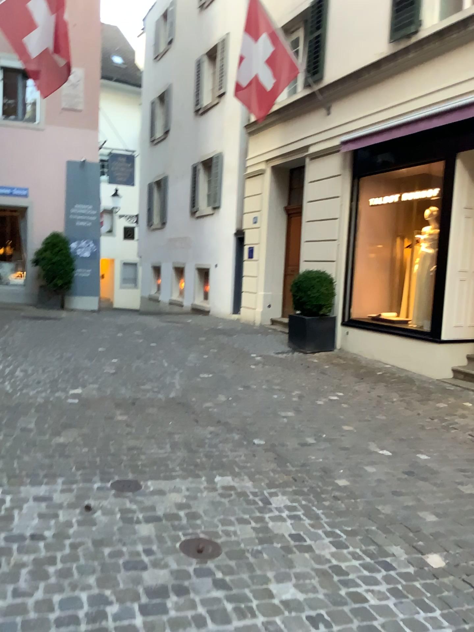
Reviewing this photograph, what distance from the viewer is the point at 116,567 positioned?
2293 mm

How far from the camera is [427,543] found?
9.50 feet

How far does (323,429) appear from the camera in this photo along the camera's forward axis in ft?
15.6

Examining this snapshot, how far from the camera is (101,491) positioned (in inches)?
119

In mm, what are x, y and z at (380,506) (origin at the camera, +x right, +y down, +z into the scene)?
(904, 1236, 3289)

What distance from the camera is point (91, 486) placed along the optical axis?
3.08 m

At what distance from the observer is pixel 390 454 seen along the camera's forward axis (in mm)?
4301

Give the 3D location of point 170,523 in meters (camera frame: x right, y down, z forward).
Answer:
(-0.34, 1.12, 2.75)

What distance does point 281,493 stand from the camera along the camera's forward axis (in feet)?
10.8

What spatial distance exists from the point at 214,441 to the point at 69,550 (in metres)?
1.85

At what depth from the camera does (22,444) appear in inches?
141

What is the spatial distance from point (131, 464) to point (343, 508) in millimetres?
1394

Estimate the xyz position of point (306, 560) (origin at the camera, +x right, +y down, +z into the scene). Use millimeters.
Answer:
(340, 1221, 2547)

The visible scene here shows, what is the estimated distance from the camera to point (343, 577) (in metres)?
2.44
